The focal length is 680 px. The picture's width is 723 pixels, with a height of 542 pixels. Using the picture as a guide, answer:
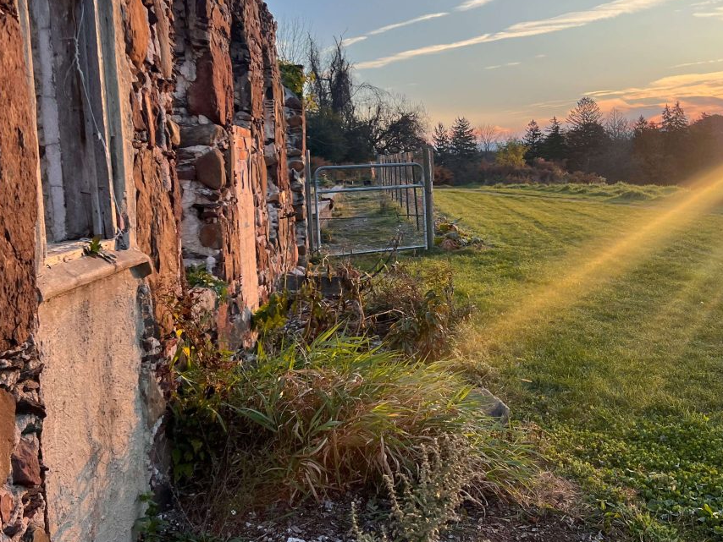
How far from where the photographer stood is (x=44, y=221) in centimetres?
224

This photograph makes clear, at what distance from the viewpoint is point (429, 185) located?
11.0 m

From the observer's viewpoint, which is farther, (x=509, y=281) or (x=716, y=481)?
(x=509, y=281)

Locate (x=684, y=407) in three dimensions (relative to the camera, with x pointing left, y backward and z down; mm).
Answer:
(-2288, -4773, 965)

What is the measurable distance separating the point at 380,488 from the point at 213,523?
0.77 m

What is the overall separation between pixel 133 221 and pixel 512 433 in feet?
8.34

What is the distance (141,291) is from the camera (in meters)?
2.92

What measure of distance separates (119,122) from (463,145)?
129ft

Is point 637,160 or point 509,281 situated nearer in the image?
point 509,281

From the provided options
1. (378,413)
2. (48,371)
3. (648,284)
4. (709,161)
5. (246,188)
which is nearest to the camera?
(48,371)

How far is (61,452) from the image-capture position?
2.18 m

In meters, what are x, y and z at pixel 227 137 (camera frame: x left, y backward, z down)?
(0.86, -4.45, -0.87)

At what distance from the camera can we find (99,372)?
8.15ft

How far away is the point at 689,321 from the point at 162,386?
581 cm

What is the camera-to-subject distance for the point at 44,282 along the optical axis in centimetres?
201

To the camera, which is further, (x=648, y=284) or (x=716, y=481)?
(x=648, y=284)

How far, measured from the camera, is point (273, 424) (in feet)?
11.0

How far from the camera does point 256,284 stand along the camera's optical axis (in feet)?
19.2

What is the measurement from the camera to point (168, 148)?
139 inches

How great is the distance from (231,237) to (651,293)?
227 inches

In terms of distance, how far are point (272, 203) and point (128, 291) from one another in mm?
4423

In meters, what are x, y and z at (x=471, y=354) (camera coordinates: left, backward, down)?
(-0.92, -5.74, 0.69)

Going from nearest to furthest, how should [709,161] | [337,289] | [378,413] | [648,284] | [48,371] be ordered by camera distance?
[48,371]
[378,413]
[337,289]
[648,284]
[709,161]
